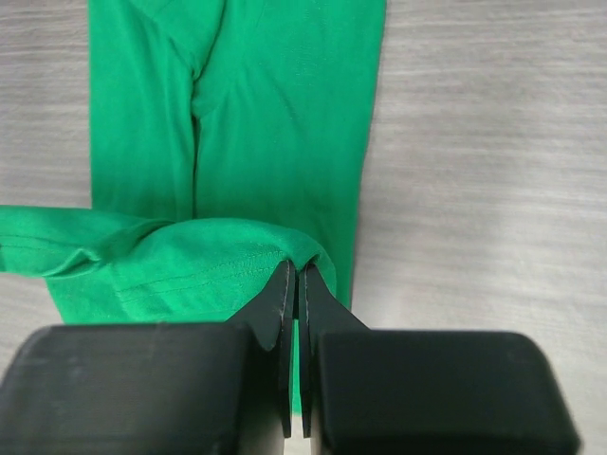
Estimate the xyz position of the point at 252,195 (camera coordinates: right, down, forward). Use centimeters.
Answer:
(-3.5, -2.1, 24.7)

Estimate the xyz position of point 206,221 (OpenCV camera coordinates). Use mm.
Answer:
(-48, -3, 182)

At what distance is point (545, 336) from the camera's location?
205 mm

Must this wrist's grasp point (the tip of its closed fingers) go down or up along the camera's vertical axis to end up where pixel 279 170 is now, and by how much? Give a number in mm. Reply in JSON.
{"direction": "up", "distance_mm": 55}

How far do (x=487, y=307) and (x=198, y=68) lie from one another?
0.234 m

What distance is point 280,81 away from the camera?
0.234 m

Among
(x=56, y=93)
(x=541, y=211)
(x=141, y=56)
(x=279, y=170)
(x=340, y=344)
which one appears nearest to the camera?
(x=340, y=344)

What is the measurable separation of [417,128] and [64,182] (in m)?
0.275

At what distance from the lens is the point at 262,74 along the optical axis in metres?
0.237

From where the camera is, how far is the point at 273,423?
0.066 meters

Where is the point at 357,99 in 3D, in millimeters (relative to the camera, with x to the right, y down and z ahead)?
(31, -76, 221)

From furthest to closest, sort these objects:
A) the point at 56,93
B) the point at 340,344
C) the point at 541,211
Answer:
the point at 56,93 > the point at 541,211 > the point at 340,344

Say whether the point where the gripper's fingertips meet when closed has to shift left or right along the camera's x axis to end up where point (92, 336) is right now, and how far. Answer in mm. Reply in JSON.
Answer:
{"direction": "left", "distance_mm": 17}

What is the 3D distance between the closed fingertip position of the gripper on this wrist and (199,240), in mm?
57

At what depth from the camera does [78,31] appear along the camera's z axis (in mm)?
280

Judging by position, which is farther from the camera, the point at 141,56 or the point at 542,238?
the point at 141,56

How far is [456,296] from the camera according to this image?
217mm

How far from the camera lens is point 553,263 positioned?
200mm

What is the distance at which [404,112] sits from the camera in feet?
0.707

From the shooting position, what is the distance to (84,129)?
0.942ft

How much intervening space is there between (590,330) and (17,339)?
0.441 metres

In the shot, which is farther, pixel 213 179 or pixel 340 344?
pixel 213 179

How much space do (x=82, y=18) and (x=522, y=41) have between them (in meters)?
0.301

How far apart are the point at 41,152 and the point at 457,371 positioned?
1.193ft

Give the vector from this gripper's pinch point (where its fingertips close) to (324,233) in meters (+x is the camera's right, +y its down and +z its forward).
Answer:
(0.015, -0.014, 0.085)

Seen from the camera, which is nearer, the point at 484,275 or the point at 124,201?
the point at 484,275

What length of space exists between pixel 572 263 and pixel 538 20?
12.9 cm
